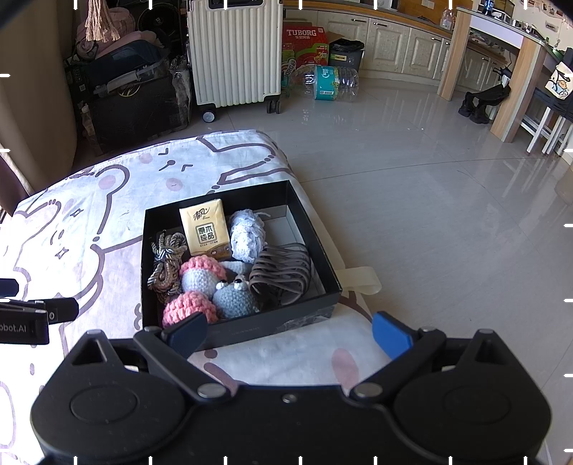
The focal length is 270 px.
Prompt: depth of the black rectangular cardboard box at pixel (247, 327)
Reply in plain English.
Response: 25.0 cm from the camera.

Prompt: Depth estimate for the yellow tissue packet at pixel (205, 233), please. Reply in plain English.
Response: 31.3 cm or so.

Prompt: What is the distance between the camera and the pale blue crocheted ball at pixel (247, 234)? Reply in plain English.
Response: About 31.3 cm.

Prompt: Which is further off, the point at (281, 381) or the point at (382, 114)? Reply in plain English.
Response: the point at (382, 114)

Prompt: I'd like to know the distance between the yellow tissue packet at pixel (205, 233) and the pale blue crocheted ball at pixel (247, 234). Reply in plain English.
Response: ~5.2 cm

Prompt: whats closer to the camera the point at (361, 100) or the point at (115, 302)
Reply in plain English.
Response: Should be the point at (115, 302).

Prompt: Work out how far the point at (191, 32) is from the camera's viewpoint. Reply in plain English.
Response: Somewhere near 65.2 cm.

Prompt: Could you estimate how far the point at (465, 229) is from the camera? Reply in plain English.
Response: Its depth is about 65.4 cm.

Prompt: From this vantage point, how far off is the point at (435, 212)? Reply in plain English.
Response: I'd say 68.7 cm.

